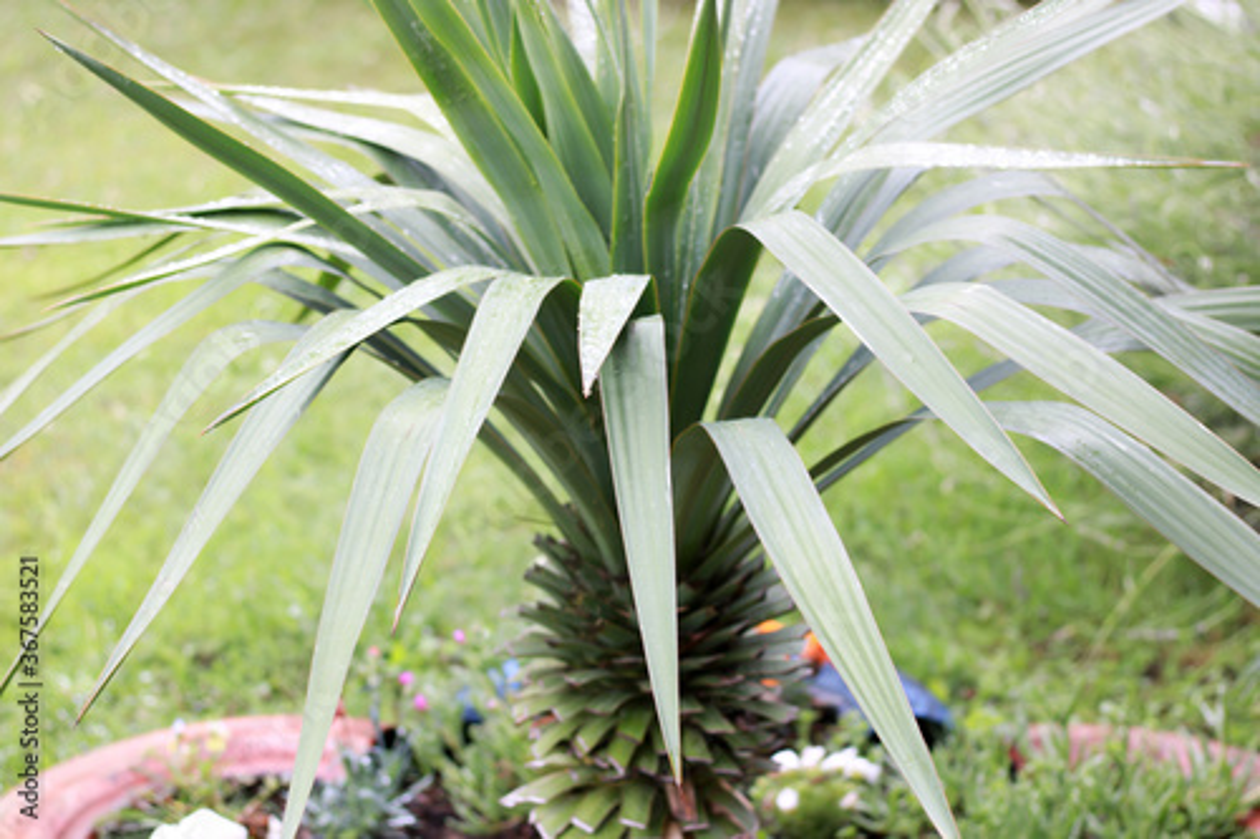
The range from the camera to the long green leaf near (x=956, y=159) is 1.3 m.
